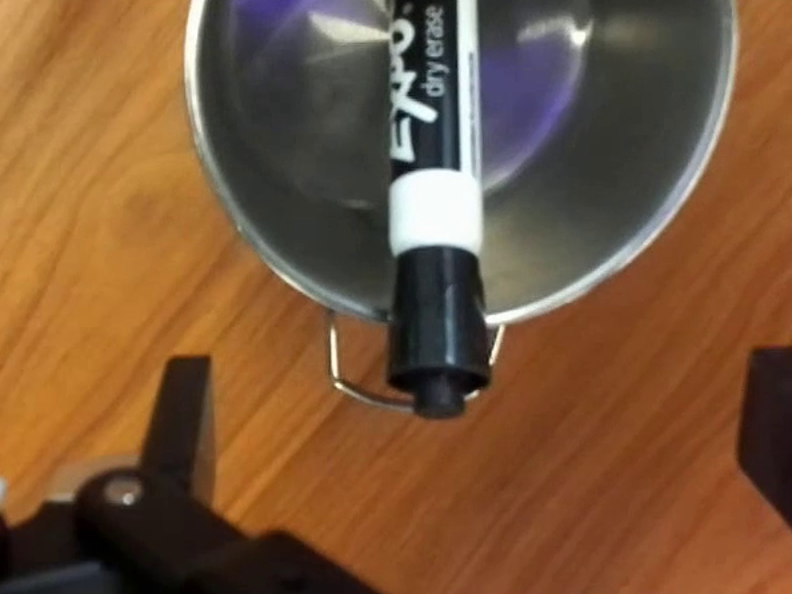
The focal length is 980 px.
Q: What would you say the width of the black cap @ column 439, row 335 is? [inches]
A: 0.7 in.
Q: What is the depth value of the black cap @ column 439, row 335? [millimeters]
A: 188 mm.
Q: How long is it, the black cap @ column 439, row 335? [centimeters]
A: 3.5 cm.
